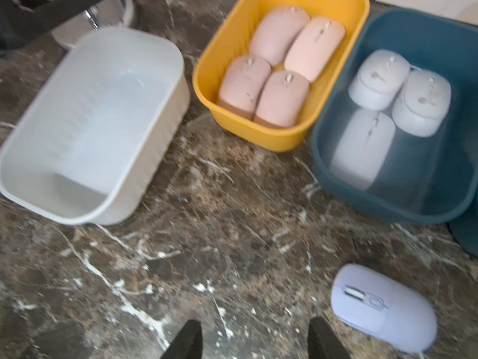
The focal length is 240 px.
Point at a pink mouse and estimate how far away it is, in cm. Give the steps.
Pixel: (278, 29)
Edge pixels: (261, 56), (295, 6)
Span in the image = √((295 − 261)² + (56 − 6)²) = 60 px
Physical span ≈ 9.1 cm
Depth = focal length × physical span ÷ span in the image = 240 × 9.1 ÷ 60 = 36.4 cm
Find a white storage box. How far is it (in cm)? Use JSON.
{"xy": [80, 156], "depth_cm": 34.7}
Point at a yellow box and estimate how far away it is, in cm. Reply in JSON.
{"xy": [339, 3], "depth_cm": 34.1}
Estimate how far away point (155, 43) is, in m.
0.33
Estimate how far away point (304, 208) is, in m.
0.30
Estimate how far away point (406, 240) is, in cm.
28.3
